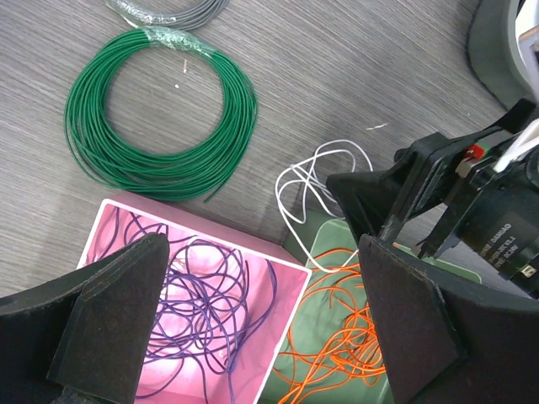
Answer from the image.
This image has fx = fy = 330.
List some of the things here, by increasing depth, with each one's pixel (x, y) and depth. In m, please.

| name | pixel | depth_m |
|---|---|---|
| gray wire coil | [195, 17] | 0.259 |
| pink box | [256, 358] | 0.264 |
| green wire coil | [201, 169] | 0.277 |
| purple wire | [214, 308] | 0.278 |
| gray container | [494, 56] | 0.298 |
| white wire | [305, 170] | 0.308 |
| green box | [313, 323] | 0.330 |
| orange wire | [353, 351] | 0.346 |

